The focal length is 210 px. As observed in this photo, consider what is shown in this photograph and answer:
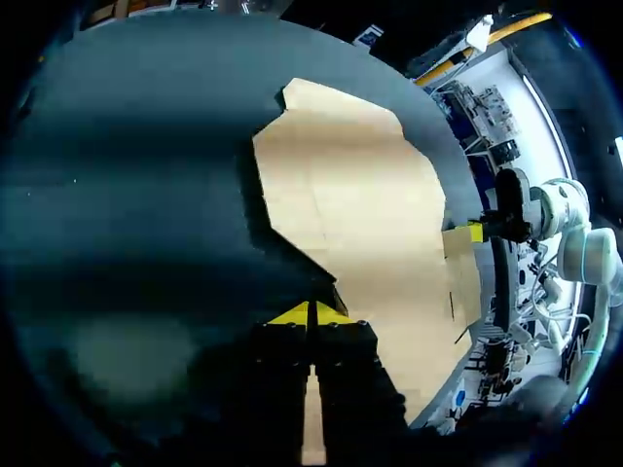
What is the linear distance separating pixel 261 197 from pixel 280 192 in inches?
0.50

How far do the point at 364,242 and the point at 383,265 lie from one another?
0.03 meters

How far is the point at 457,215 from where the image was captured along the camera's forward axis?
0.30m

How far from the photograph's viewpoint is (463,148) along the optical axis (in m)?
3.00

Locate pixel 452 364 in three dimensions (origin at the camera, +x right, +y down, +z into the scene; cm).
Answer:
(20.5, 20.1, 20.1)

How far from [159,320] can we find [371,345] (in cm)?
10.1

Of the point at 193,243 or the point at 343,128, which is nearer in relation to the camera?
the point at 193,243

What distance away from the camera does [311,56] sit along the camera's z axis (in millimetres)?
196

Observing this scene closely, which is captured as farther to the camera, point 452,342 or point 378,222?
point 452,342

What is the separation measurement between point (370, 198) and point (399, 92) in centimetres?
30.8

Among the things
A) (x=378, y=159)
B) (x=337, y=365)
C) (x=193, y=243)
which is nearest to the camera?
(x=337, y=365)

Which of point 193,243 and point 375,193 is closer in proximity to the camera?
point 193,243

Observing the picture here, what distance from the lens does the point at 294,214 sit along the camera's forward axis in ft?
0.42

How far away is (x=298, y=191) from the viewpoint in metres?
0.13

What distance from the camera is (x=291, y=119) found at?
0.15m

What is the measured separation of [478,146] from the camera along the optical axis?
8.930ft

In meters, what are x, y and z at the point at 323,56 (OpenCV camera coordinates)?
(0.014, -0.239, 0.212)

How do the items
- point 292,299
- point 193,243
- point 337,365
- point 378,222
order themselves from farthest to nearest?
1. point 378,222
2. point 292,299
3. point 193,243
4. point 337,365

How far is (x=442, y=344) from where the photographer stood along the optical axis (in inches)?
7.61

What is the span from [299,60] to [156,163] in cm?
19.7

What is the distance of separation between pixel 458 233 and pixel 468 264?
0.07 metres

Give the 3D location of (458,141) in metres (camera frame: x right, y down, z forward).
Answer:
(2.852, -1.706, 3.016)

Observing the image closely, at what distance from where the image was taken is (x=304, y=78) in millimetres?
175
